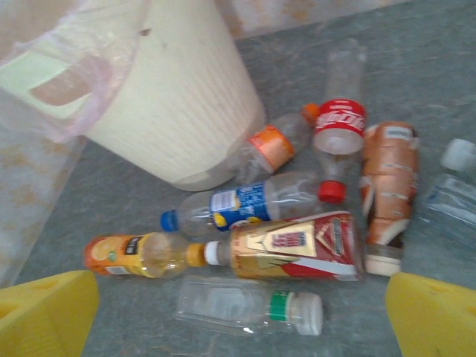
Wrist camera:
Turning the photo upside down by flipping it top to bottom, on which side would the orange-brown bottle @ (390, 141) appear, right or left? -> Right.
If the blue-labelled bottle @ (286, 196) tows the orange-brown bottle @ (390, 141) behind it, which way is the pair heading in the image, left or right? -> Left.
